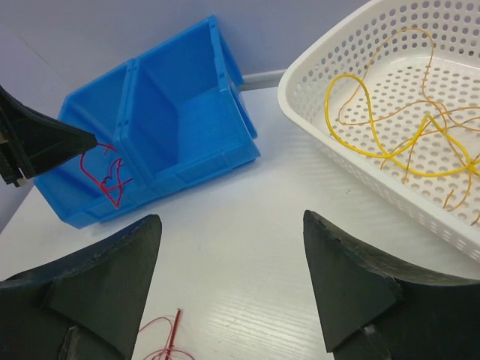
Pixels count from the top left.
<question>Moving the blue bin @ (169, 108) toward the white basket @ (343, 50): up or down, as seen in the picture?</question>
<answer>up</answer>
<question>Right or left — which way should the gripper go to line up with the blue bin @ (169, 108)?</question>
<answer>left</answer>
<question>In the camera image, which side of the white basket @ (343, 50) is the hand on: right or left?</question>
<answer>left</answer>
